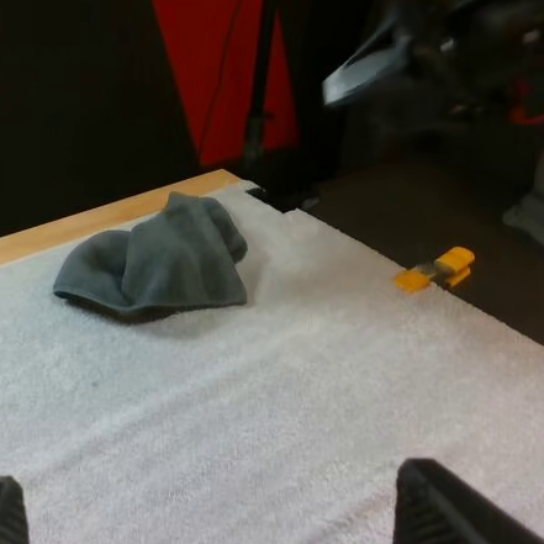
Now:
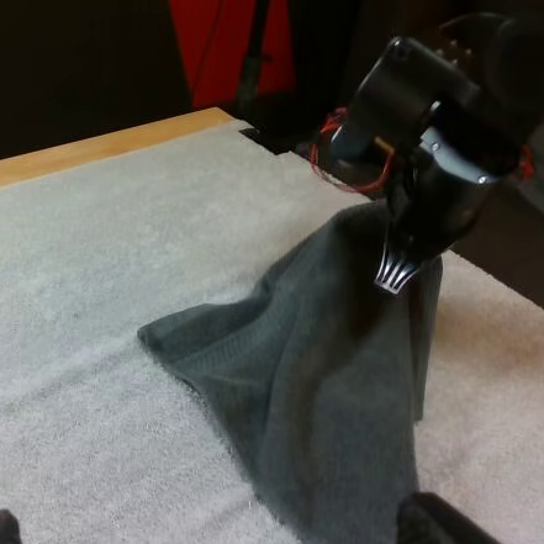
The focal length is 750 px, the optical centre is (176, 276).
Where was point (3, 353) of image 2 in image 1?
[23, 426]
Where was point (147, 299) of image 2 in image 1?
[163, 364]
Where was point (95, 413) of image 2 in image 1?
[117, 484]
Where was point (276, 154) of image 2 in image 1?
[284, 212]
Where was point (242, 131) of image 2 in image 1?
[249, 191]
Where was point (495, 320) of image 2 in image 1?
[511, 369]
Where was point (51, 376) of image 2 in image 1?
[71, 448]
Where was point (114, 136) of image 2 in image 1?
[124, 203]
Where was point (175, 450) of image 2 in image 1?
[198, 518]
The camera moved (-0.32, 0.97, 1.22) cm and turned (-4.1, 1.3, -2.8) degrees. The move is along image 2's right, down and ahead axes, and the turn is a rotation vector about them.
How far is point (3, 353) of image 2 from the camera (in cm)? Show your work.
Match in image 1: (23, 426)
Lens distortion: small
With the camera's turn undone = (23, 426) rotated by (4.1, -1.3, 2.8) degrees = (1, 364)
Disparity in y = 364 - 353 = 11 px
Pixels from centre = 364 - 276 = 88 px
Depth = (focal length * move down - pixels from centre * move ahead) / disparity = (750 * 0.97 - 88 * 1.22) / 11 = (727.5 - 107.36) / 11 = 620.14 / 11 = 56.4 cm
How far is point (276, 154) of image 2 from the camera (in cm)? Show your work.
Match in image 1: (284, 212)
Lens distortion: small
With the camera's turn undone = (284, 212) rotated by (4.1, -1.3, 2.8) degrees = (272, 163)
Disparity in y = 163 - 154 = 9 px, too small to triangulate
Estimated depth: about 90.0 cm
